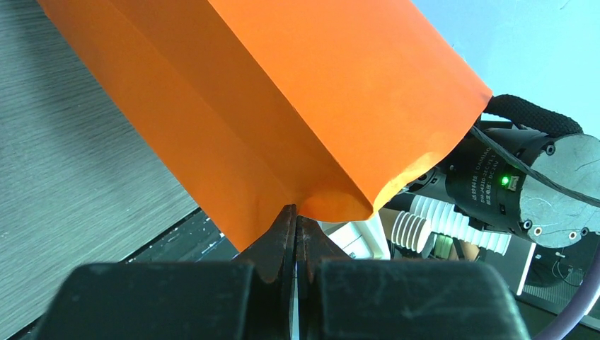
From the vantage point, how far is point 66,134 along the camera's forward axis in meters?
0.25

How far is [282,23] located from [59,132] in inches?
8.89

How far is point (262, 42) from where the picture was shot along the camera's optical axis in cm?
11.6

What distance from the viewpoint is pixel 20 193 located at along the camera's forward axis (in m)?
0.23

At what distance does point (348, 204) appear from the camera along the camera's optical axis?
11.8cm

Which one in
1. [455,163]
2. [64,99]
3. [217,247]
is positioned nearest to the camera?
[455,163]

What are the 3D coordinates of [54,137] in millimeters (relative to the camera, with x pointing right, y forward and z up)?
(-196, 242, 28)

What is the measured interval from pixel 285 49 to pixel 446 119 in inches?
2.91

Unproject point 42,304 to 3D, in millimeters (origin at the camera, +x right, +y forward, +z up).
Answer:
(-225, 264, -116)

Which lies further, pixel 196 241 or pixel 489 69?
pixel 489 69

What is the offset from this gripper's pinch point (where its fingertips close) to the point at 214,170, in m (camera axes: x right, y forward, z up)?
(-0.039, -0.001, 0.019)

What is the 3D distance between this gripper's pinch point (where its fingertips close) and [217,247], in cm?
30.2

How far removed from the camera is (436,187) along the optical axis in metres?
0.22

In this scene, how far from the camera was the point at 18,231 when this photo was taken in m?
0.24

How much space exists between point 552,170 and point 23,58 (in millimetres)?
341

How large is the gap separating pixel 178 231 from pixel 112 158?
12.0 cm

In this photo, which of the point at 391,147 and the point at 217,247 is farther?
the point at 217,247

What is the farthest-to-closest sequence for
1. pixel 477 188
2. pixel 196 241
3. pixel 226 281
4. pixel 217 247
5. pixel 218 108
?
pixel 217 247 → pixel 196 241 → pixel 477 188 → pixel 218 108 → pixel 226 281

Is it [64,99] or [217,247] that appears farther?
[217,247]

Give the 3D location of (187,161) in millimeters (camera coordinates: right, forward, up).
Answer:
(-58, 158, 6)

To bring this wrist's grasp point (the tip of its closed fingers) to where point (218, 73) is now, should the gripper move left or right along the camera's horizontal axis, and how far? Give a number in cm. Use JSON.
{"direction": "left", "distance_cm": 3.1}

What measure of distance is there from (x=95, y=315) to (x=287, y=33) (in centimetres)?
11.5

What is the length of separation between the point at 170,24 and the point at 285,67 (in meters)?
0.05

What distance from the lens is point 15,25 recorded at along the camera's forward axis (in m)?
0.21

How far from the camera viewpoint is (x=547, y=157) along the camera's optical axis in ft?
0.49

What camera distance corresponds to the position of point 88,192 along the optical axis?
0.27 m

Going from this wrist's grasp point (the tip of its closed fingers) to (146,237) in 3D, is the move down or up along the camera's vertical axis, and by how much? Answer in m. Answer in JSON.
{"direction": "down", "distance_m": 0.053}
